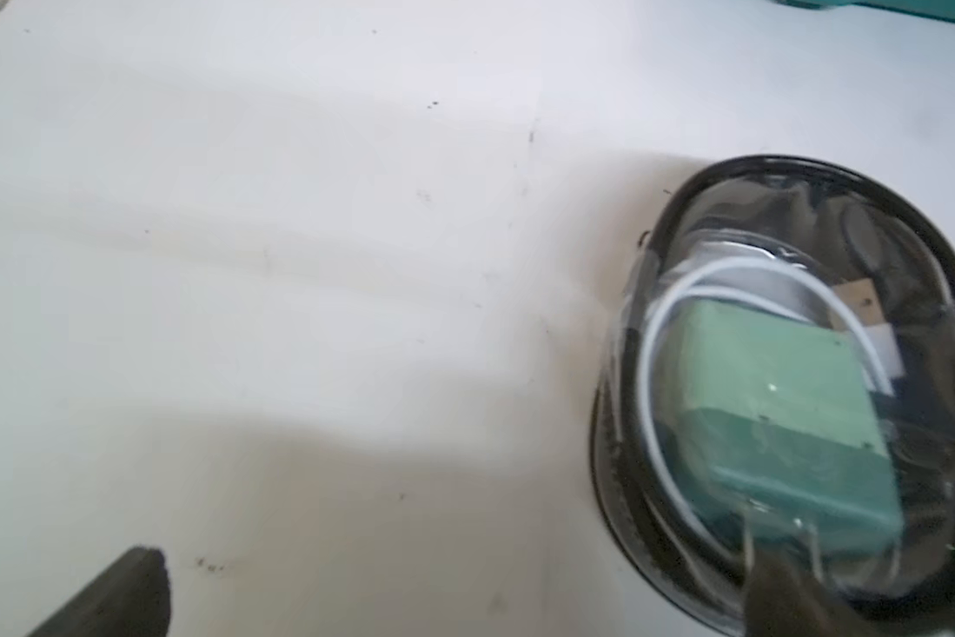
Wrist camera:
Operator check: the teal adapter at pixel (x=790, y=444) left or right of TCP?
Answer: right
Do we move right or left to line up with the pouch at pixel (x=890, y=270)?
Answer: right
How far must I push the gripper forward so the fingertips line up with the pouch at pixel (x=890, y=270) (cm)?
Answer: 6.1 cm
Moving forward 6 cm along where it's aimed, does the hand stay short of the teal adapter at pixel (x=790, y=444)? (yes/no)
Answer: no
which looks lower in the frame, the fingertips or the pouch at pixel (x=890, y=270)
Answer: the fingertips
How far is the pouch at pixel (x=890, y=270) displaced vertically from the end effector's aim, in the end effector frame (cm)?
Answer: up: 2.0 cm
